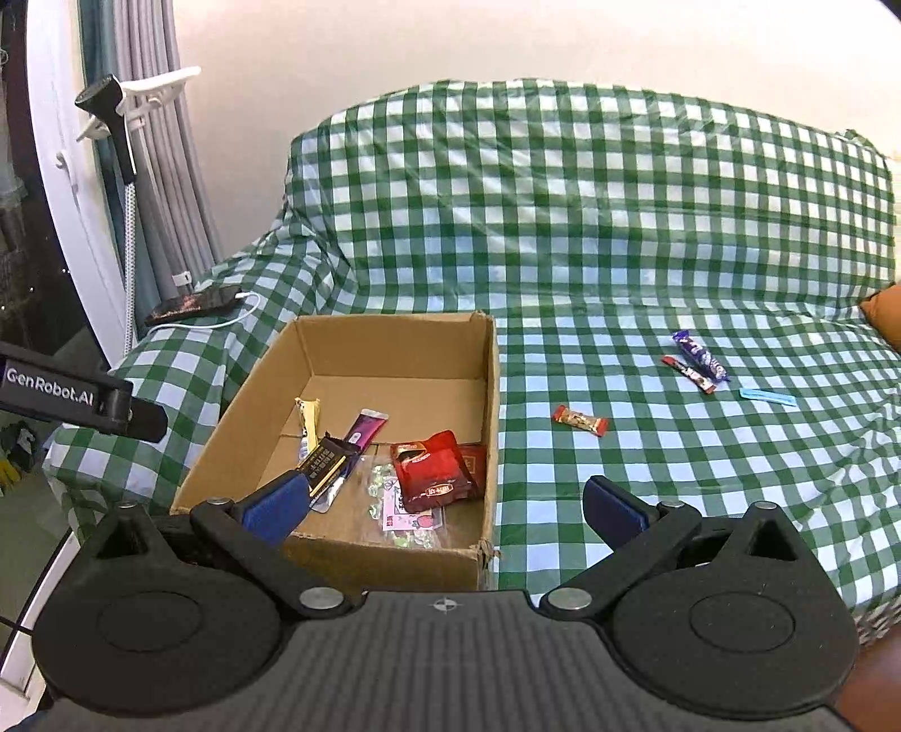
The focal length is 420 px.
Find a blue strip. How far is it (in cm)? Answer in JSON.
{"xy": [767, 396], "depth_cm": 52.4}
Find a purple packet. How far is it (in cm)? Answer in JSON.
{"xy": [366, 428], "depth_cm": 50.9}
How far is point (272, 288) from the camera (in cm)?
64.5
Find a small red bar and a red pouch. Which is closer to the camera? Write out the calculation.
Small red bar: at (580, 421), depth ≈ 53.4 cm
Red pouch: at (430, 470), depth ≈ 43.7 cm
Depths: 43.7 < 53.4
Closer to the camera: red pouch
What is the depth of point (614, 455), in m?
0.491
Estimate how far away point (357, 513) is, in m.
0.418
